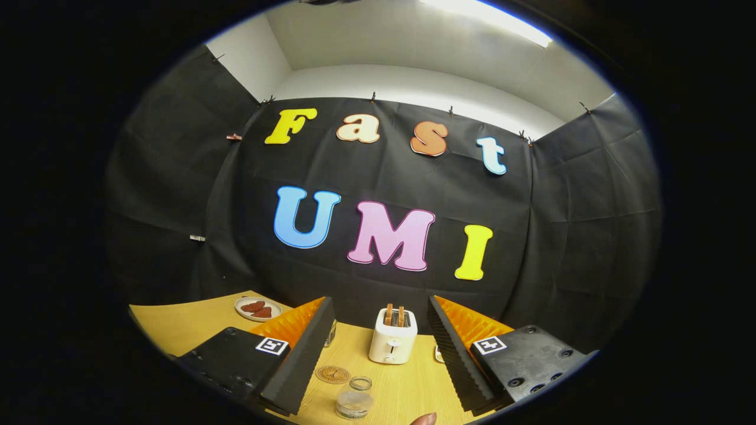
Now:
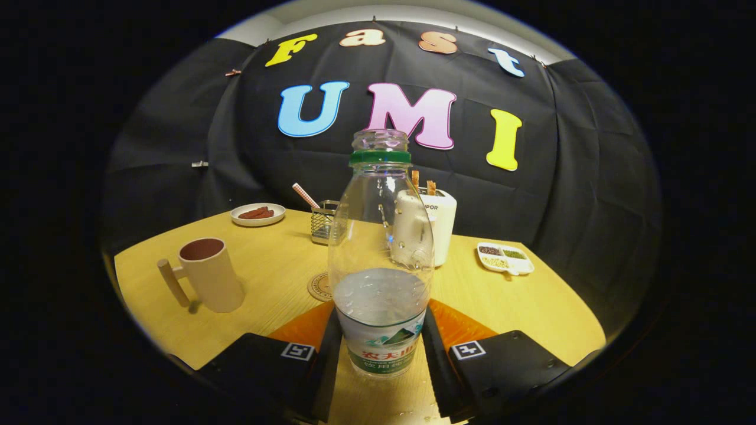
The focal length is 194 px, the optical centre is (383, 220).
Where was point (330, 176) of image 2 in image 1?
[319, 286]
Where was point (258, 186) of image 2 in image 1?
[252, 274]
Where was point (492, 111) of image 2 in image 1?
[467, 227]
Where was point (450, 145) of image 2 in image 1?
[423, 267]
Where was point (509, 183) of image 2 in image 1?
[473, 290]
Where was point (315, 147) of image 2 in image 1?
[306, 257]
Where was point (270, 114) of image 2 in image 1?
[267, 210]
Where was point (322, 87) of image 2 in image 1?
[316, 196]
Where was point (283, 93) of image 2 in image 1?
[280, 191]
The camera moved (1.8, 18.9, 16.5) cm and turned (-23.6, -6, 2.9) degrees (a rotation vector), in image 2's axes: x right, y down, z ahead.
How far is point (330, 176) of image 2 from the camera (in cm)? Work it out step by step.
In image 1: (319, 286)
Lens distortion: too large to triangulate
Estimated depth ≈ 70.0 cm
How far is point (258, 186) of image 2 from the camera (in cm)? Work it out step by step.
In image 1: (252, 274)
Lens distortion: too large to triangulate
Estimated depth ≈ 77.7 cm
